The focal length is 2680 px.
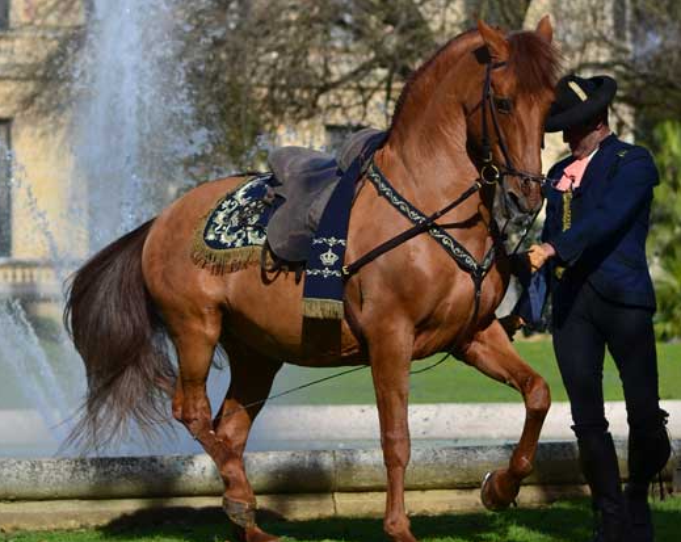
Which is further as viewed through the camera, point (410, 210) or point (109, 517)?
point (109, 517)

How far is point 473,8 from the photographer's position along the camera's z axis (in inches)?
1582

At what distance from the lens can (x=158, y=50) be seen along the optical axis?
41.0m

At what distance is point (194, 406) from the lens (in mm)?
12936

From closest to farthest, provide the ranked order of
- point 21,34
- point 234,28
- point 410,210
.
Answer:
1. point 410,210
2. point 234,28
3. point 21,34

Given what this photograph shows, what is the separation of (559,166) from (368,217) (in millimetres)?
1045

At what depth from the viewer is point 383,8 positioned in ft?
131

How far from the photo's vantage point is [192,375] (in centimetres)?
1287

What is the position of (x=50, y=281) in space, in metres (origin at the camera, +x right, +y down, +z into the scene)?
(-5.78, 0.21, 53.49)

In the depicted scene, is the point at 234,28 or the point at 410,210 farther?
the point at 234,28

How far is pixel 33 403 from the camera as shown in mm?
21036

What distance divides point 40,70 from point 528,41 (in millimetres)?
39308

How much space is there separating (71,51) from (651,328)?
35678 mm

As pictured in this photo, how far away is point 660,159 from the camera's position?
45.5 m

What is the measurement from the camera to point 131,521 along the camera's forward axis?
13637 mm

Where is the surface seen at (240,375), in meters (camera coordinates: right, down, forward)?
(-0.50, 0.53, 13.44)

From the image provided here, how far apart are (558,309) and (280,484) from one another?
7.99ft

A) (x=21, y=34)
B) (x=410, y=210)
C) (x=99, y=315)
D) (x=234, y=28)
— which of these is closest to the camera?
(x=410, y=210)

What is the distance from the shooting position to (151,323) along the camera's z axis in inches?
527

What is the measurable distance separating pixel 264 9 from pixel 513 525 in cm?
2680

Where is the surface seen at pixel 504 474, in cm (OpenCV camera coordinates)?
(71, 87, 1152)

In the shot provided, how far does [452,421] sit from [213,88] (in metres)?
21.4

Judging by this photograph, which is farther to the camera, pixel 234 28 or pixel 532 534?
pixel 234 28
